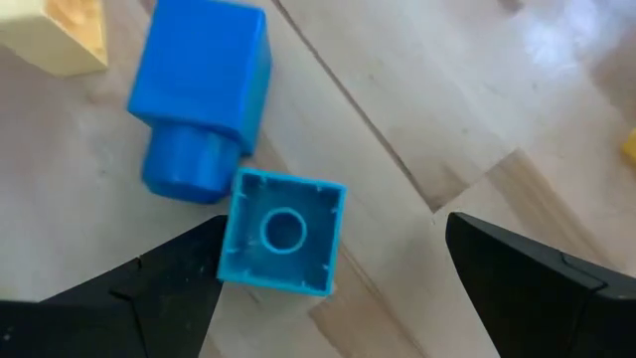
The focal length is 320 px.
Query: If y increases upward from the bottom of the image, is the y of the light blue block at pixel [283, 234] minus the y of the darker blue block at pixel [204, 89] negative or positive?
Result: negative
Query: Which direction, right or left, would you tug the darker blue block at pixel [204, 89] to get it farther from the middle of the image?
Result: left
